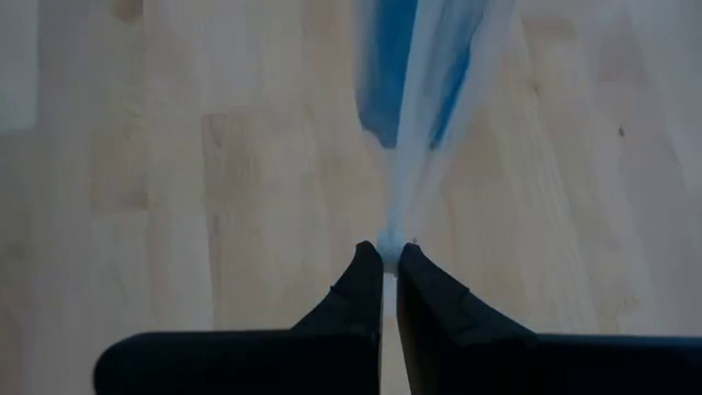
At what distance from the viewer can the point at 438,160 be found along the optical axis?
25.9 centimetres

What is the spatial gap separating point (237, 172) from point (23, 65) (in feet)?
0.659

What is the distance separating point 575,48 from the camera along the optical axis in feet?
0.895

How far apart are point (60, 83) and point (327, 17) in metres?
0.218

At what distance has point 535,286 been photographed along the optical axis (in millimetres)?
240

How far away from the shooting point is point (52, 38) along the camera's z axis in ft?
0.937

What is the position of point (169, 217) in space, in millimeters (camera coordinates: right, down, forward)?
(-134, 14, 256)

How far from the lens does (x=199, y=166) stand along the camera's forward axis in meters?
0.263

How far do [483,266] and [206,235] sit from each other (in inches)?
7.68

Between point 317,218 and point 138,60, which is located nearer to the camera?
point 317,218

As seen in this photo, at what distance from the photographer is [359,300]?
0.070m

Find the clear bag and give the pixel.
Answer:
[391, 235]

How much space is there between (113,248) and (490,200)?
272 mm

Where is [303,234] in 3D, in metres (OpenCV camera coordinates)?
(-0.036, 0.025, 0.251)

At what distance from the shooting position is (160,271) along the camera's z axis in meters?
0.248

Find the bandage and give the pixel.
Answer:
(386, 76)

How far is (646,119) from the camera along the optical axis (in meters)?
0.261

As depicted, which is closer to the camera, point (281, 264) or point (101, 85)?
point (281, 264)
